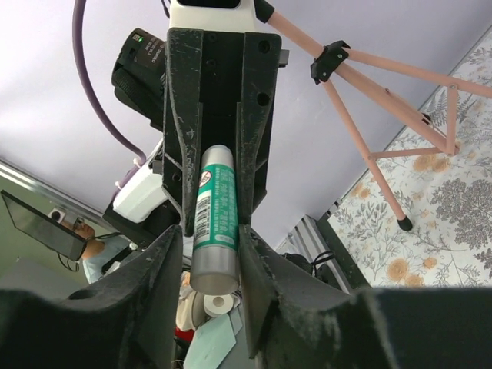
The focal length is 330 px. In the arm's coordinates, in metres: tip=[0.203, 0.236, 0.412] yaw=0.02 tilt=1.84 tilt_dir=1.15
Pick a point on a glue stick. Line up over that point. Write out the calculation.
Glue stick: at (214, 269)
Where the gripper would land: (209, 229)
Error right in the picture ≈ -0.003 m
Error up in the picture ≈ -0.026 m
Picture right, in the arm's axes = (cos(yaw), sin(yaw)) = (cos(0.02), sin(0.02)) = (1.000, 0.020)
Picture up, in the arm's axes = (-sin(yaw), cos(yaw)) = (-0.020, 1.000)
Move = error right × picture right + error up × picture up = -0.003 × (1.000, 0.020) + (-0.026) × (-0.020, 1.000) = (-0.002, -0.026) m
New position = tip + move = (0.203, 0.236) + (-0.002, -0.026) = (0.201, 0.210) m
Distance to move = √((-0.002)² + (-0.026)²) = 0.026 m
Lined up before moving (within 0.02 m)? 0.026 ≥ 0.02, so no
